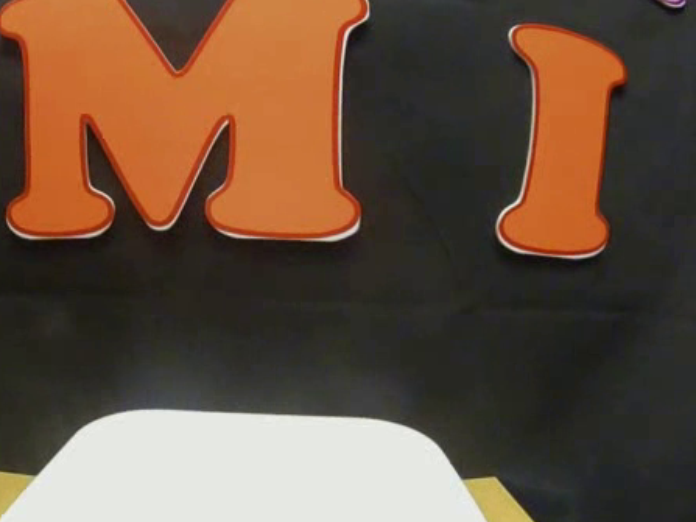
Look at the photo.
Tell me the distance from the camera to the surface at (307, 285). Give it in cm. A rough figure will do.
49

Where along the depth axis is the surface at (590, 240), counting from the camera? Give it in cm. A rough figure will do.
54

The surface at (25, 222) further away than the surface at (522, 474)?
No

Is the separation between the surface at (237, 351) and the camera under 30 cm?
No

How much larger is the depth of the surface at (97, 374) than that of the surface at (352, 33)? Give it in cm. A rough figure will do.
6

